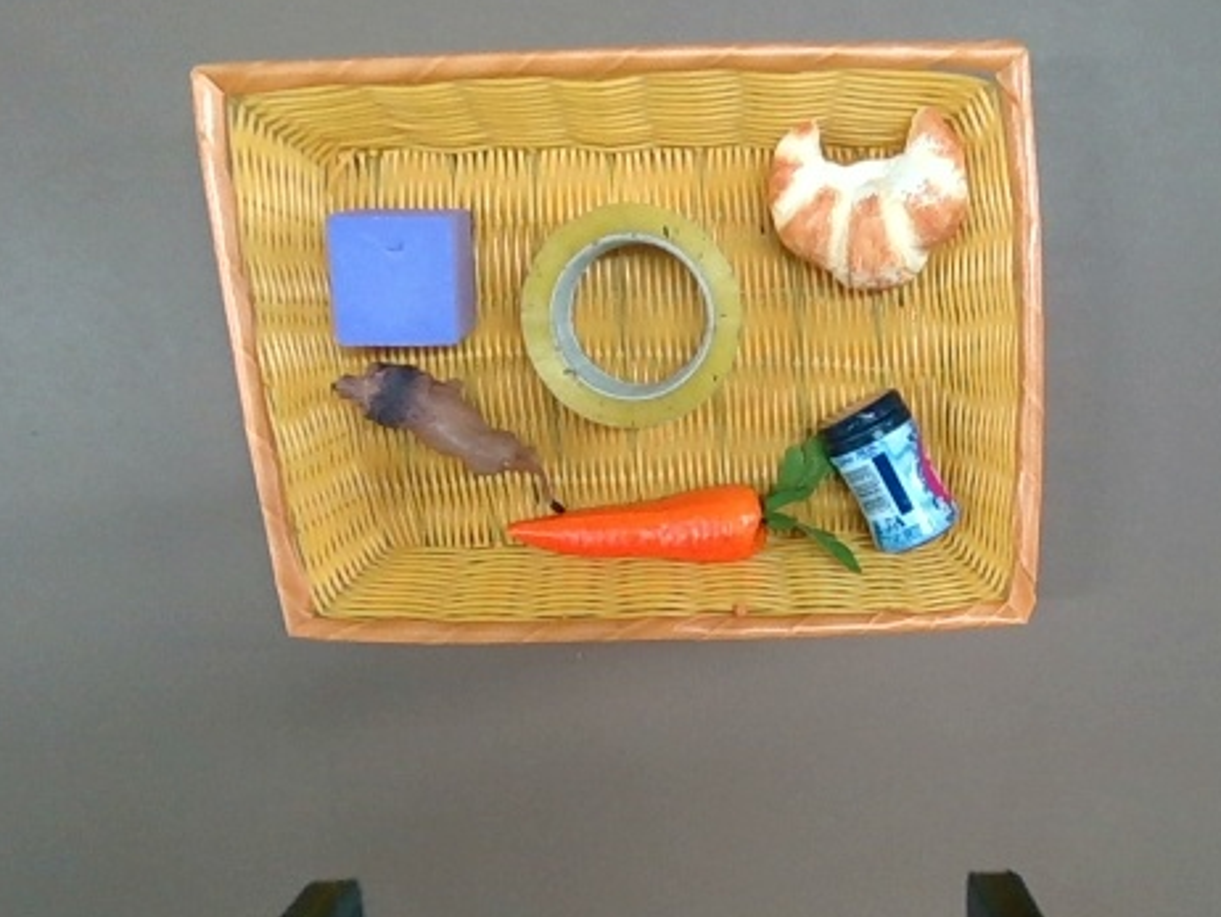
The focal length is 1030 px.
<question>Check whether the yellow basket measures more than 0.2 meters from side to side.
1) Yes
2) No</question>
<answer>1) Yes</answer>
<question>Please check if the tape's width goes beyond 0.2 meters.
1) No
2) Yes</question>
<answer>1) No</answer>
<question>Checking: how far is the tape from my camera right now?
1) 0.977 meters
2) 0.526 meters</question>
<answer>2) 0.526 meters</answer>
